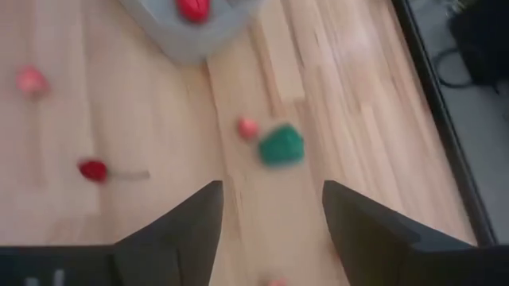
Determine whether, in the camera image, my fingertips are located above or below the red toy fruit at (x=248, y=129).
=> below
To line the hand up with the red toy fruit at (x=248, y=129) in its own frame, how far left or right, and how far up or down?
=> left 1.5 cm, then down 3.8 cm
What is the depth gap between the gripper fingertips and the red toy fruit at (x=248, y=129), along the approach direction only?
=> 20.4 cm
